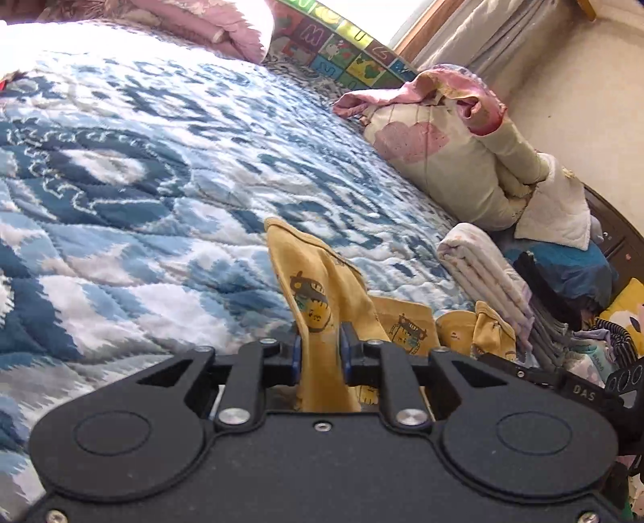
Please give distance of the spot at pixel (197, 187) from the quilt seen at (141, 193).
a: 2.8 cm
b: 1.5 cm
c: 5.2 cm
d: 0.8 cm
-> c: 5.2 cm
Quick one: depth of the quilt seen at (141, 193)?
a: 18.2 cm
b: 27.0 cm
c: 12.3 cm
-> a: 18.2 cm
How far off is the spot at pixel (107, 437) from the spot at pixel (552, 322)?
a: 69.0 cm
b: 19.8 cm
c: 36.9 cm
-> a: 69.0 cm
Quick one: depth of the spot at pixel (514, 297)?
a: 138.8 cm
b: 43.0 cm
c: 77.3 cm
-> b: 43.0 cm
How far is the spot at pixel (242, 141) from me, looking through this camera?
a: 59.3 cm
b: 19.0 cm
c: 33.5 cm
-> c: 33.5 cm
